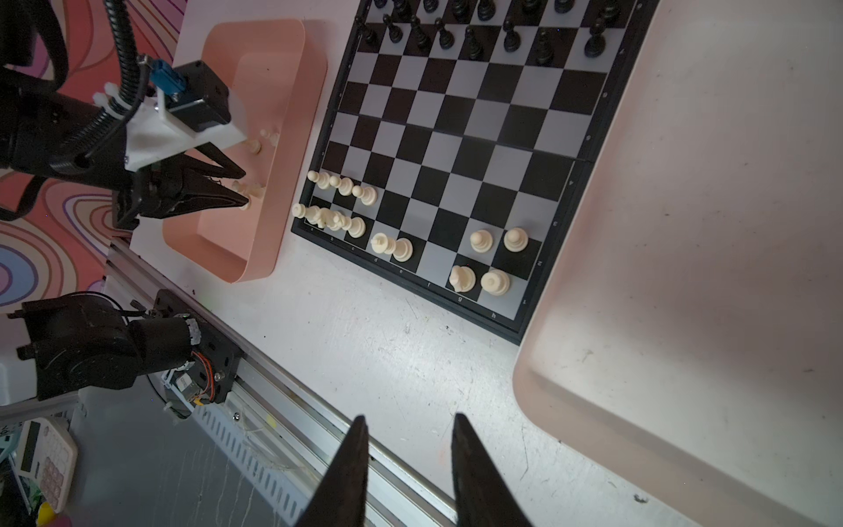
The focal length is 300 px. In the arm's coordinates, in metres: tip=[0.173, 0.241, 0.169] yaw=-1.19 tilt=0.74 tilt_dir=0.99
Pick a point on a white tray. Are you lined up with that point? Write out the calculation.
White tray: at (707, 229)
Where the gripper would land if it went straight down: (493, 352)
Gap right in the picture ~ 0.131 m
Gap up in the picture ~ 0.079 m
Picture right, in the arm's axes = (cos(yaw), sin(yaw)) = (cos(-1.19), sin(-1.19)) = (0.372, -0.928)
Picture up, in the arm's axes = (-sin(yaw), cos(yaw)) = (0.928, 0.372)
Move = gap right * picture right + gap up * picture up = 0.131 * (0.372, -0.928) + 0.079 * (0.928, 0.372) = (0.122, -0.092) m
Goal = tip + move = (0.173, 0.241) + (0.122, -0.092) = (0.295, 0.149) m
Length of the move = sqrt(0.122**2 + (-0.092)**2) = 0.153 m
Lined up (within 0.02 m)? 0.153 >= 0.02, so no
